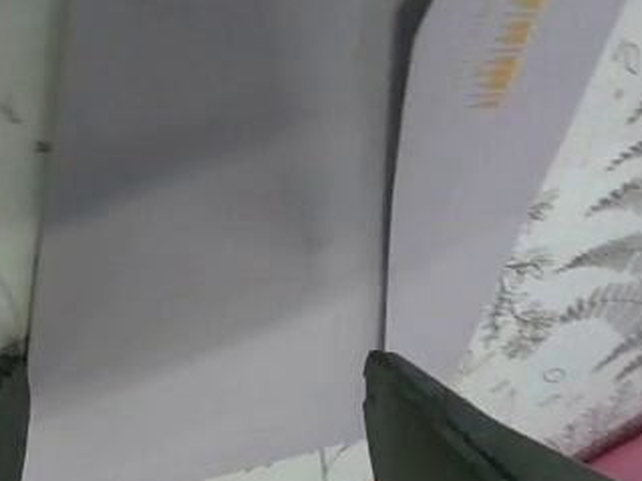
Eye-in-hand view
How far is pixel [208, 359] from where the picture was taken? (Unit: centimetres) Approx. 17.2cm.
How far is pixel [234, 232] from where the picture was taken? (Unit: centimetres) Approx. 15.4cm.
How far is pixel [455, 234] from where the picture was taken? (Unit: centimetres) Approx. 19.5cm.
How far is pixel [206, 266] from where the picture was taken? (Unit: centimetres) Approx. 15.5cm.
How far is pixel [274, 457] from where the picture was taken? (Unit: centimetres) Approx. 20.8cm.
